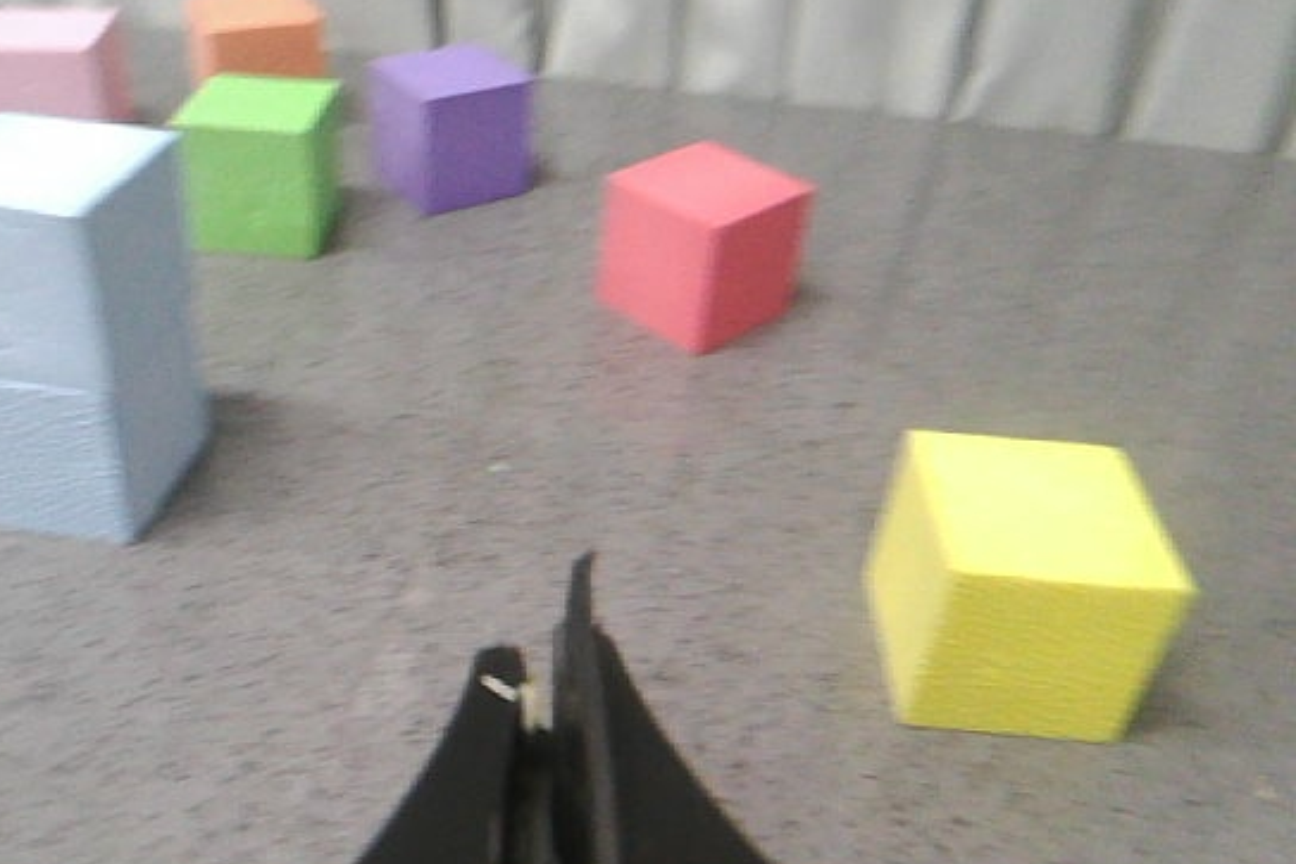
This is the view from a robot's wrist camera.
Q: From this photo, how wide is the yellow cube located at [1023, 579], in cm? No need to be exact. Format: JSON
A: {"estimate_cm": 10}
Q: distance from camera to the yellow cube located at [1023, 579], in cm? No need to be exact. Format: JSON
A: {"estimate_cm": 30}
